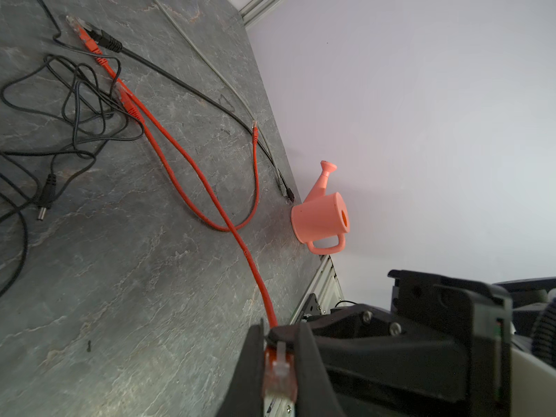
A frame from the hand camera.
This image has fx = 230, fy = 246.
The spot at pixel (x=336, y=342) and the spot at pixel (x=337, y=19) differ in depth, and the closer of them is the spot at pixel (x=336, y=342).
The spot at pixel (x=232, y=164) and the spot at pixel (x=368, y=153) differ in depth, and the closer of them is the spot at pixel (x=232, y=164).
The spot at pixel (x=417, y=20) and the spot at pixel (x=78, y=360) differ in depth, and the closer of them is the spot at pixel (x=78, y=360).
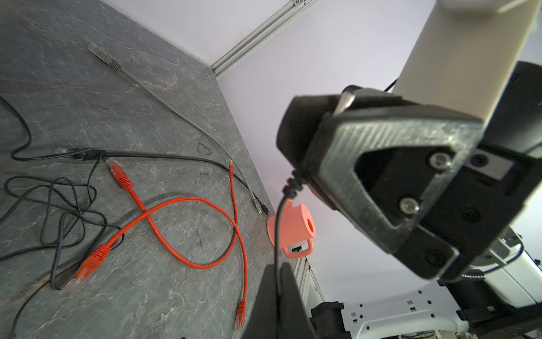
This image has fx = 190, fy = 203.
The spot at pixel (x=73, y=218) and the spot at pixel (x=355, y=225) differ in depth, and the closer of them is the spot at pixel (x=355, y=225).
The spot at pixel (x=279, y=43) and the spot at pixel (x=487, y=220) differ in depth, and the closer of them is the spot at pixel (x=487, y=220).
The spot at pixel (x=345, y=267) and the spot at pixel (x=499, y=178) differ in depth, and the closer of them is the spot at pixel (x=499, y=178).
